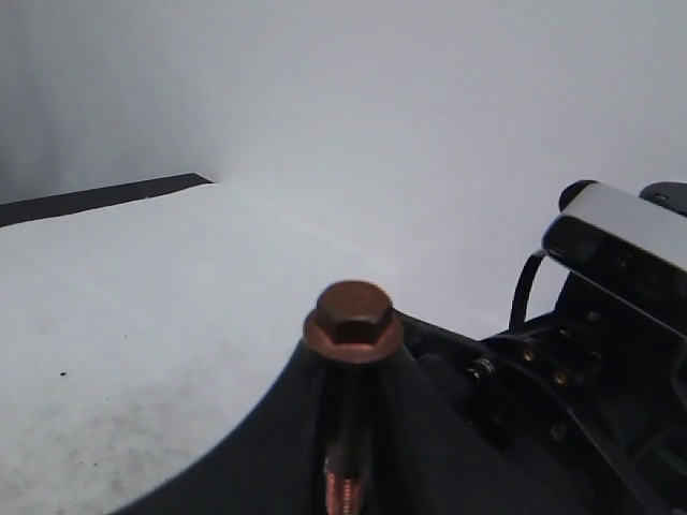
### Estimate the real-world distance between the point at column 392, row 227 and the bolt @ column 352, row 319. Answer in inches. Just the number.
27.0

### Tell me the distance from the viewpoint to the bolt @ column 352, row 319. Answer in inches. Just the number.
3.8

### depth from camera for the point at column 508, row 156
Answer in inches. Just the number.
26.7

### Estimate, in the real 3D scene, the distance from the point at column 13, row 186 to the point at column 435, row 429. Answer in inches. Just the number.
49.3

